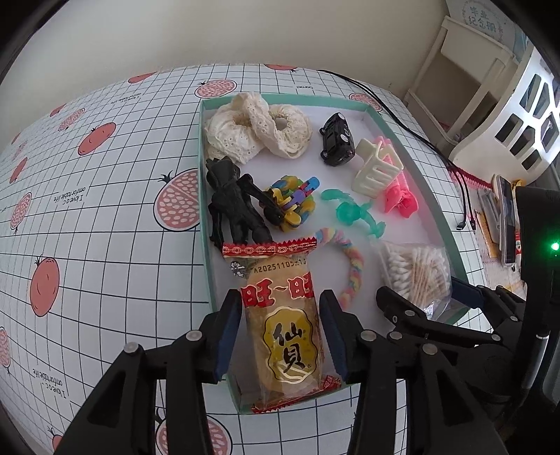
The camera is separated from the tablecloth seen at [105, 196] by 6.6 inches.
The z-distance from the camera to the snack packet seen at [282, 322] is 4.0 inches.
Between the spot at [116, 313] and the spot at [283, 376], the nearer to the camera turns out to be the spot at [283, 376].
